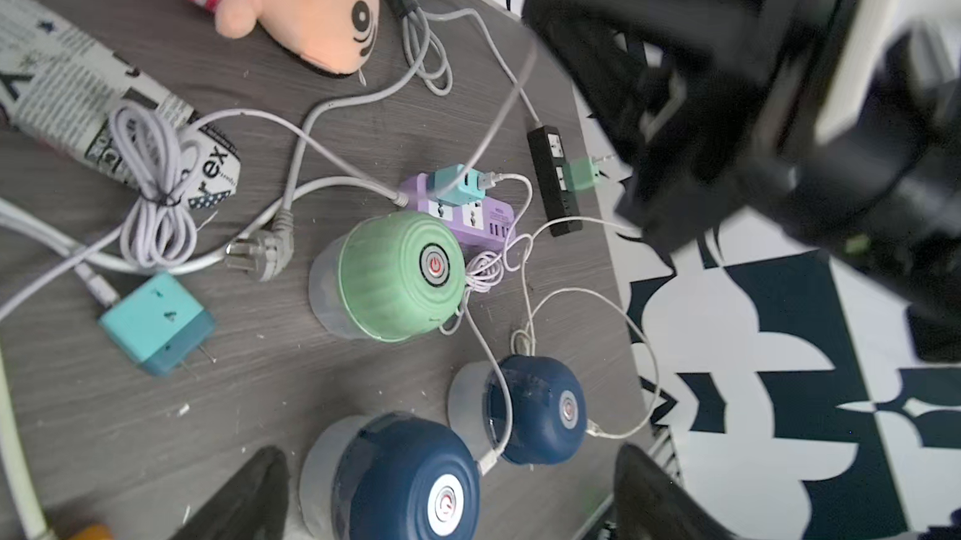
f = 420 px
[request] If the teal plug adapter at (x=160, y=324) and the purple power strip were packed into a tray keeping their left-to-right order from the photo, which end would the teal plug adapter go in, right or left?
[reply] left
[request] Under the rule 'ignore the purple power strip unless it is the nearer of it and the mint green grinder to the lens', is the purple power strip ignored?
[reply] yes
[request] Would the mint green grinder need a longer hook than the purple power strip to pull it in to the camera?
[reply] no
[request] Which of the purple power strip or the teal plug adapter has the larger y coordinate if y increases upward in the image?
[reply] the purple power strip
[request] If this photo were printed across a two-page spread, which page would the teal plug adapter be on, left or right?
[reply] left
